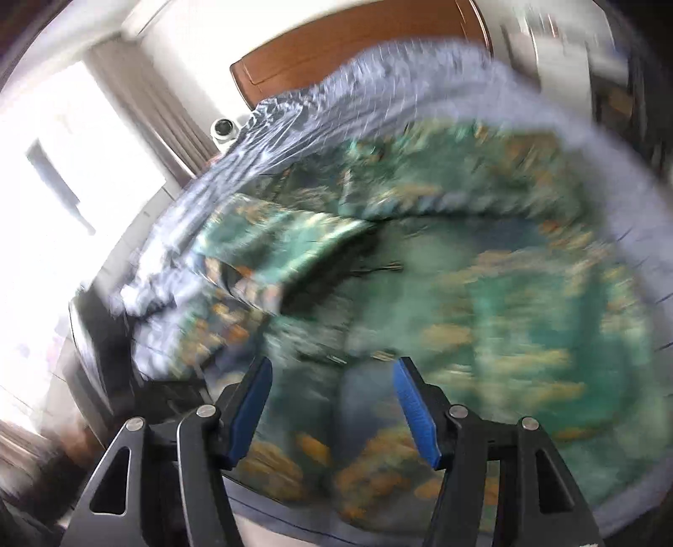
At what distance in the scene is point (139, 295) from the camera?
54.8cm

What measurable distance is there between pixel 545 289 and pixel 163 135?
8.474ft

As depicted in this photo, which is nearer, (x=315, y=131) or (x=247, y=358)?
(x=247, y=358)

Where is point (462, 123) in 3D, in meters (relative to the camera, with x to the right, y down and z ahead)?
(0.234, -0.299, 0.345)

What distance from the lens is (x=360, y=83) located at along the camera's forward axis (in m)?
1.02

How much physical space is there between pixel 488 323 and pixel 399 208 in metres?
0.17

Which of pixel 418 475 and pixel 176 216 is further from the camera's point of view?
pixel 176 216

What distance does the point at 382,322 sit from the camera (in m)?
0.20

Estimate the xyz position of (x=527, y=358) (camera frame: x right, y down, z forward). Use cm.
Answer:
(13.1, 4.5, 13.2)

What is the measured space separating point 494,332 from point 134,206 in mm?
2485

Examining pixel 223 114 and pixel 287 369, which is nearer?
pixel 287 369

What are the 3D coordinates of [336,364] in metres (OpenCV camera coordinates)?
(0.004, 0.059, 0.203)

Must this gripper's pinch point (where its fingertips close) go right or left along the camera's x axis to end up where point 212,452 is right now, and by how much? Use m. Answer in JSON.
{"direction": "left", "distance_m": 0.036}

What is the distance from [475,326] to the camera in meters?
0.17

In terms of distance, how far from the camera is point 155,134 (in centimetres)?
154.2

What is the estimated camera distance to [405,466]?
13.5 cm

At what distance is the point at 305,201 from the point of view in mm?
407

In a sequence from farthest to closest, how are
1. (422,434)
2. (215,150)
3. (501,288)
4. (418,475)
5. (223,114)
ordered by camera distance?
(215,150) > (223,114) > (501,288) > (418,475) > (422,434)

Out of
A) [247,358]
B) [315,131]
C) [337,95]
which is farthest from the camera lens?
[337,95]

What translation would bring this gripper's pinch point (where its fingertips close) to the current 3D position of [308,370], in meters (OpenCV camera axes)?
(-0.020, 0.028, 0.074)

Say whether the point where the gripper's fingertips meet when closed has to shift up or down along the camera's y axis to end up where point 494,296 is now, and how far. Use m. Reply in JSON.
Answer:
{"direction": "up", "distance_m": 0.033}

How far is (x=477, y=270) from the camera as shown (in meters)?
0.20

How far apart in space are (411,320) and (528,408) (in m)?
0.11

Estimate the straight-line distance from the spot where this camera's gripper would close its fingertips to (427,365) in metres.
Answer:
0.08

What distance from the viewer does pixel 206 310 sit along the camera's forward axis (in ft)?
1.09

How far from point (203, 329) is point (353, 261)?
21.2 centimetres

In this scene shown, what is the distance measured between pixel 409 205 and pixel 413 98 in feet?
2.21
